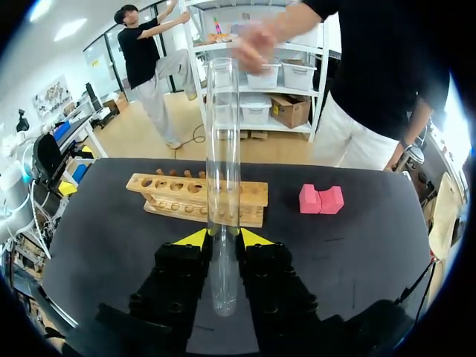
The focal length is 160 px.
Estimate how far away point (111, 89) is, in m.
3.03
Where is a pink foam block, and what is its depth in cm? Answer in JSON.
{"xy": [331, 197], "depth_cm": 24.6}
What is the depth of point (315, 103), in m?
1.34
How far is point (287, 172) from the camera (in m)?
0.34
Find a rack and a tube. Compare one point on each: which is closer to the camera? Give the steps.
Rack: pixel (275, 126), depth ≈ 148.8 cm
Tube: pixel (222, 94), depth ≈ 10.1 cm
Compare the depths: 10.1 < 148.8
Closer to the camera: tube
